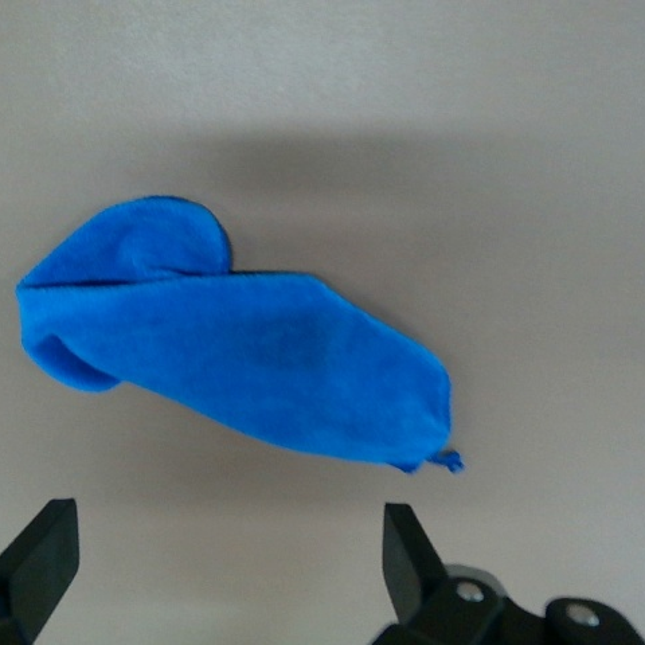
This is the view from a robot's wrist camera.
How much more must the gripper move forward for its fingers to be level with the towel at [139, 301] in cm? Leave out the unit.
14.4
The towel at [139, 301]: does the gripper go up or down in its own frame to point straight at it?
up
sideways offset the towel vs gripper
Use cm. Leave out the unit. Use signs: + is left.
+6.3
